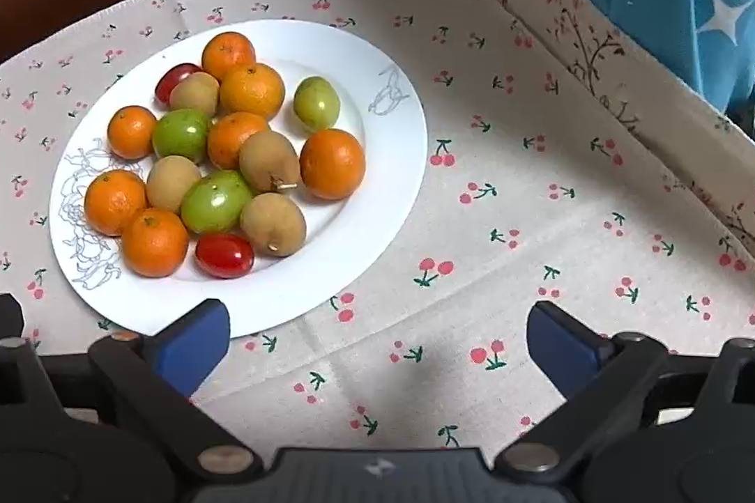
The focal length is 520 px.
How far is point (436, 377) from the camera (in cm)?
19.0
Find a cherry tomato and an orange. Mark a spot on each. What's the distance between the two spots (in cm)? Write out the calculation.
Cherry tomato: pixel (224, 256), depth ≈ 21.0 cm
Orange: pixel (115, 196), depth ≈ 22.2 cm
Gap in the image plane ≈ 6.3 cm
Depth gap = 22.2 - 21.0 = 1.2 cm
Straight-line distance = sqrt(gap in the image plane^2 + depth gap^2) = sqrt(6.3^2 + 1.2^2) = 6.4 cm
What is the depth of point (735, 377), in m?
0.068
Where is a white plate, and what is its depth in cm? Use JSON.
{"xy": [383, 114], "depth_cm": 26.0}
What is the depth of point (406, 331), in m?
0.203
